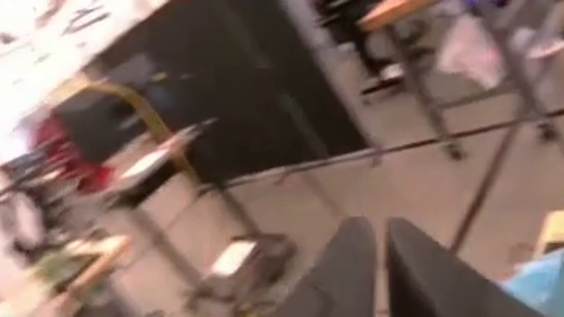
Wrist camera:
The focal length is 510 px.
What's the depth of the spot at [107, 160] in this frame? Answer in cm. 285.2cm
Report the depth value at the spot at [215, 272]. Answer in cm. 338.2cm
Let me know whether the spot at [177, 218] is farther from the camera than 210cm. yes
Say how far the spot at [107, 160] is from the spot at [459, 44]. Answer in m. 2.018m
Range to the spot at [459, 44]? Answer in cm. 269.6cm
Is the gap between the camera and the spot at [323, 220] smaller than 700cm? yes
